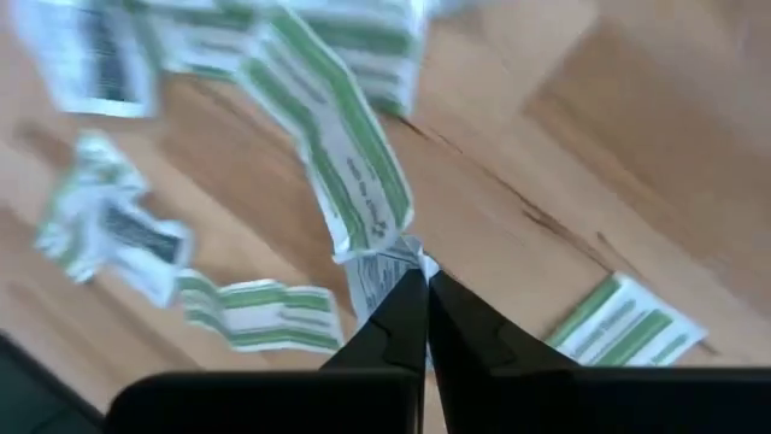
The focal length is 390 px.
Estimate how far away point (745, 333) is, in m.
0.114
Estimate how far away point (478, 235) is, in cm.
12.8
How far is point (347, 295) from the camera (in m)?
0.152
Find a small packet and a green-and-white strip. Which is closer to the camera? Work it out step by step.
Small packet: at (293, 74), depth ≈ 12.5 cm
Green-and-white strip: at (269, 315), depth ≈ 16.4 cm
Comparison: 12.5 < 16.4
Closer: small packet
